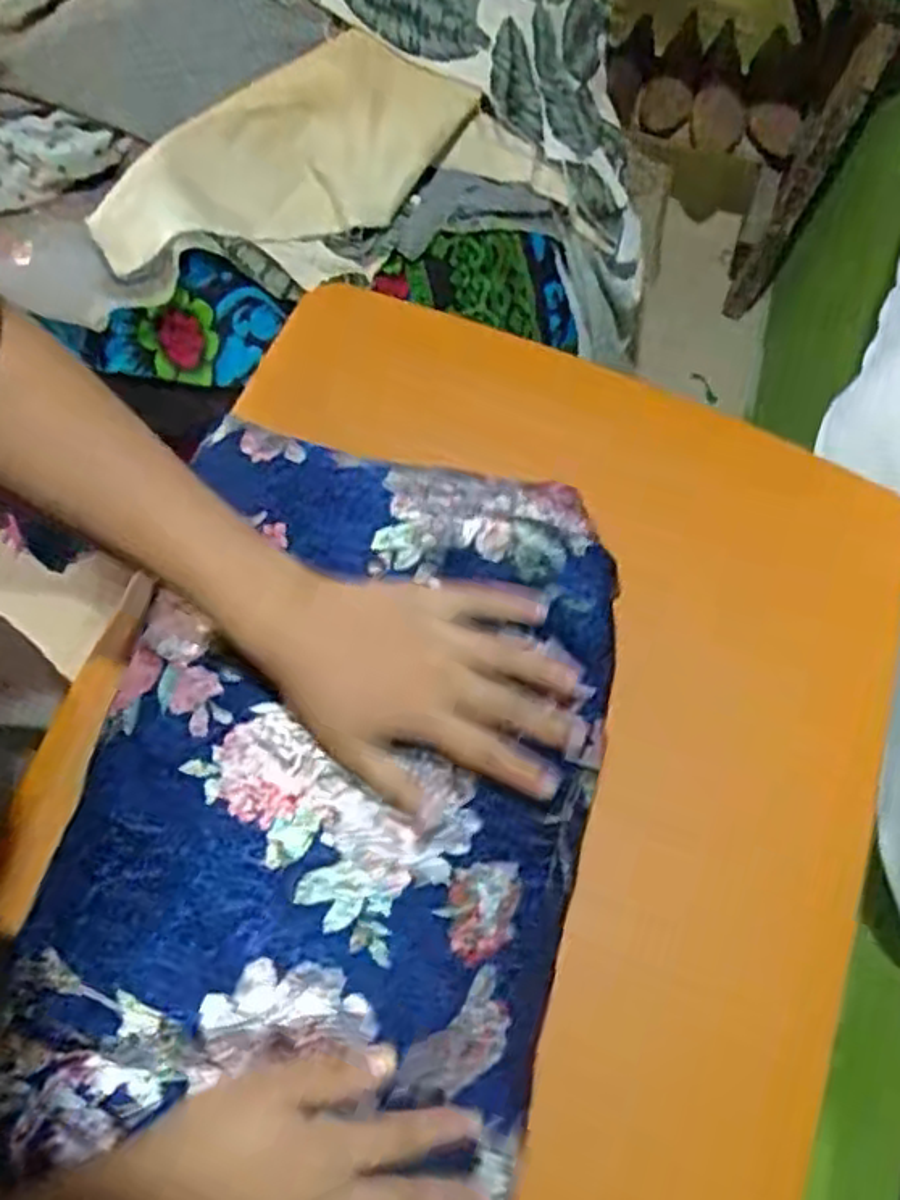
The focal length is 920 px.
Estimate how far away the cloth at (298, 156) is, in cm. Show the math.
Edges: (96, 246), (491, 117)
True span ≈ 35.4 cm
Apparent span = sqrt((491 - 96)^2 + (246 - 117)^2) = 416 px
Depth = focal length * true span / apparent span = 920 * 35.4 / 416 = 78.3 cm
